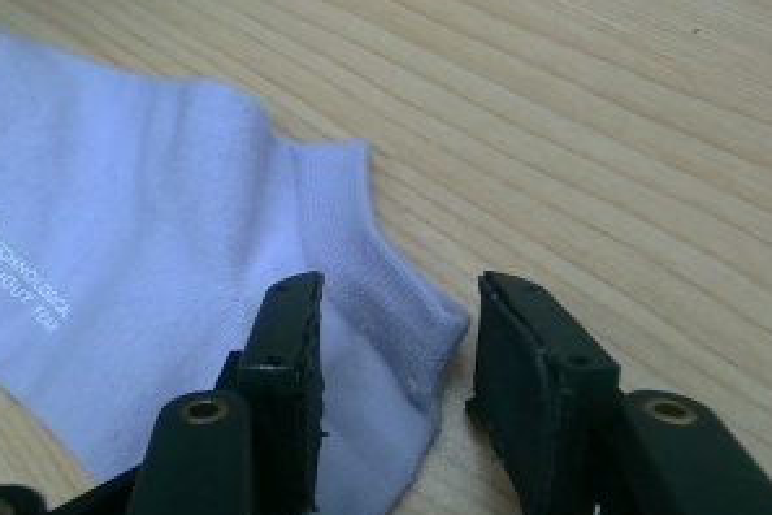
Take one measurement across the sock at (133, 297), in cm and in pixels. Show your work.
Actual size: about 7.8 cm
Endpoints: (35, 412), (275, 135)
Apparent size = sqrt((275 - 35)^2 + (412 - 135)^2) = 367 px
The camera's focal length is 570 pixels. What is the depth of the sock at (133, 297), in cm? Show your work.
Depth = focal length * actual size / apparent size = 570 * 7.8 / 367 = 12.1 cm
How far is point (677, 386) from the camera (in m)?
0.104
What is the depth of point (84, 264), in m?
0.125
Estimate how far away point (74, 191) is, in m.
0.134
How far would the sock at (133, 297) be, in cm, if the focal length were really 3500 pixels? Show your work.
Depth = focal length * actual size / apparent size = 3500 * 7.8 / 367 = 74.4 cm
